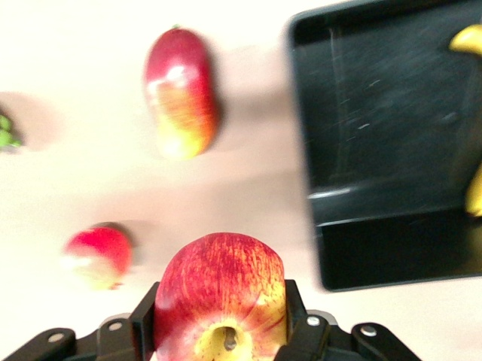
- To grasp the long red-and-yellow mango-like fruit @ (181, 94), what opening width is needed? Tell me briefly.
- Around 61 millimetres, I'd say.
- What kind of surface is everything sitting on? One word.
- Tabletop
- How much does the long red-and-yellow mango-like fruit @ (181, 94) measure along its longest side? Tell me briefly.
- Roughly 112 millimetres.
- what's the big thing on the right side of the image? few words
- A black rectangular tray
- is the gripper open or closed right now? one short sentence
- It's partly open, with its jaws on either side of a fruit.
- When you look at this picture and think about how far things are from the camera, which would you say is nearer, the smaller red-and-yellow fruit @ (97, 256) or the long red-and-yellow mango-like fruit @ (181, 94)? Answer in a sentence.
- Pretty sure it's the long red-and-yellow mango-like fruit.
